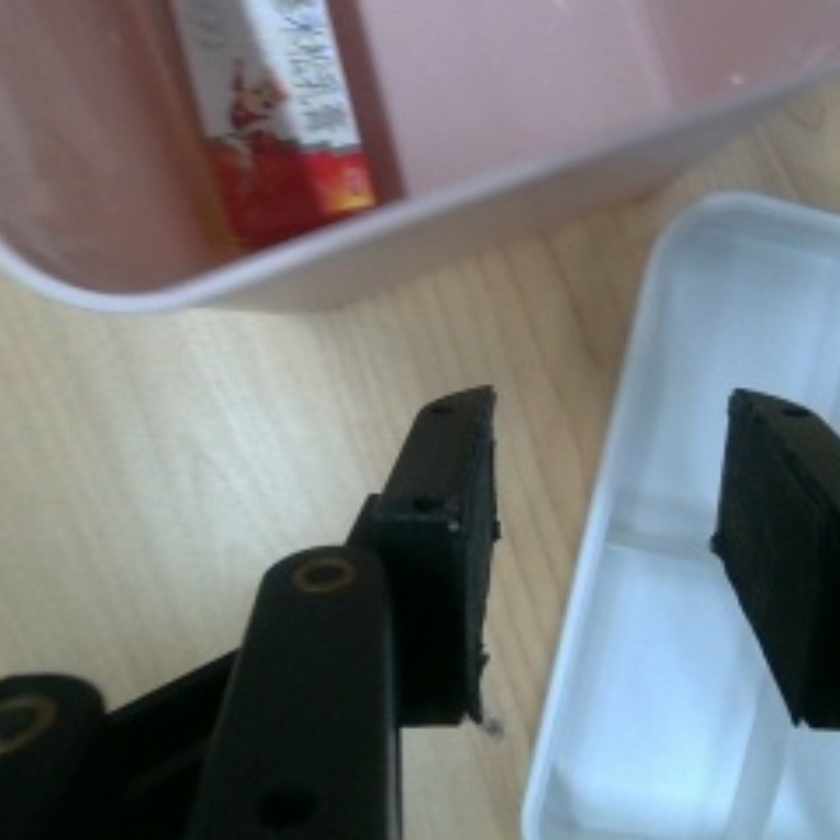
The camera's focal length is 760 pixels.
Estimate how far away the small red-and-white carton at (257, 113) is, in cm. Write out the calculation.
Actual size ≈ 4.2 cm
Opposite edges: (205, 127), (348, 91)
Size in pixels = √((348 − 205)² + (127 − 91)²) = 147 px
Distance = focal length × actual size ÷ size in pixels = 760 × 4.2 ÷ 147 = 21.7 cm
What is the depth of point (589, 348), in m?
0.247
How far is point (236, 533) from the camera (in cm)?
24.0
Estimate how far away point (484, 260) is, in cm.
24.1
